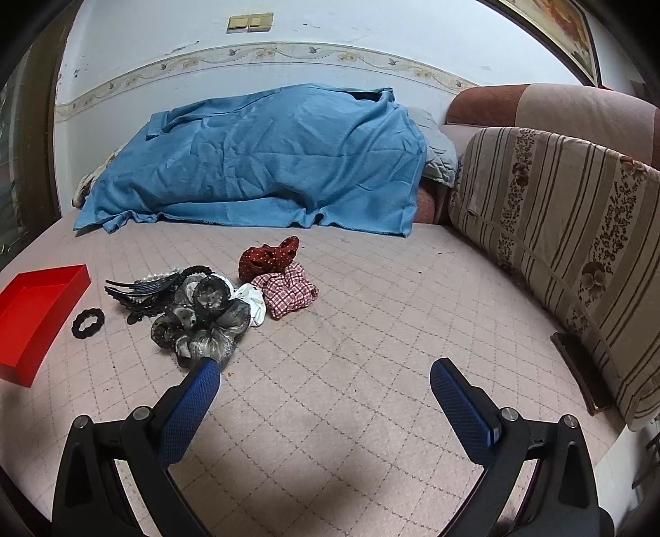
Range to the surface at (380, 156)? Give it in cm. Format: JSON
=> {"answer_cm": 56.9}
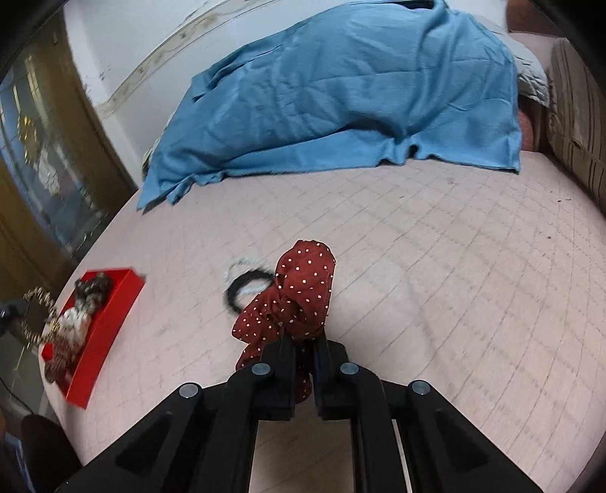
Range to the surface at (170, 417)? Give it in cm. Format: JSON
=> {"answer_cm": 5.2}
